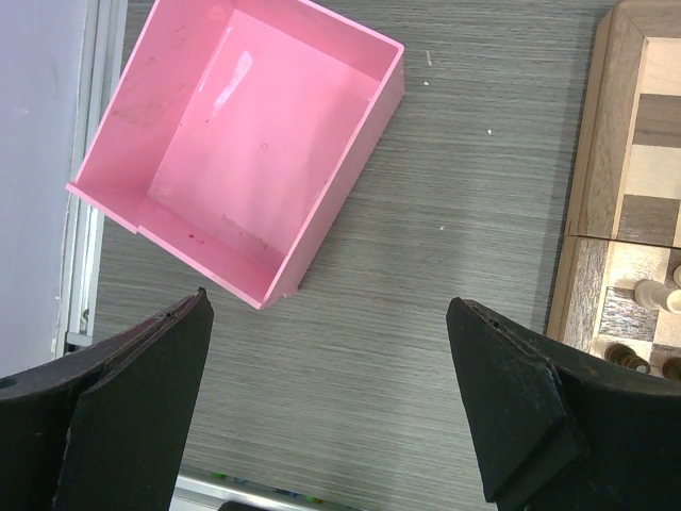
nearest pick (the empty pink tray @ 337,171, point 327,315) ... The empty pink tray @ 337,171.
nearest pick (point 182,294, the board @ 596,160) ... The board @ 596,160.
further back: point 480,124 or point 651,260 ... Point 480,124.
